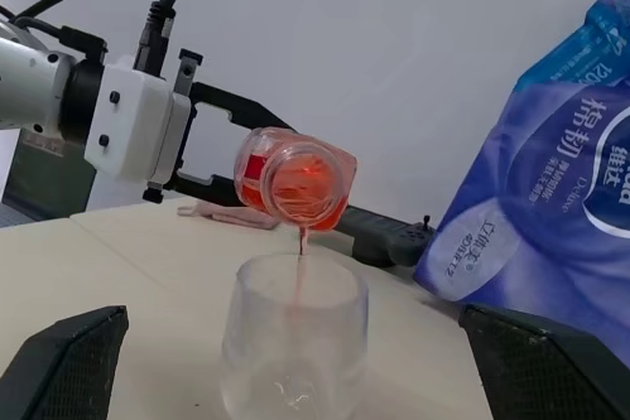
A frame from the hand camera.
The real width of the bottle at (x=294, y=177) is roughly 45 millimeters.
From one end to the other, the bottle at (x=294, y=177) is roughly 64 millimeters.
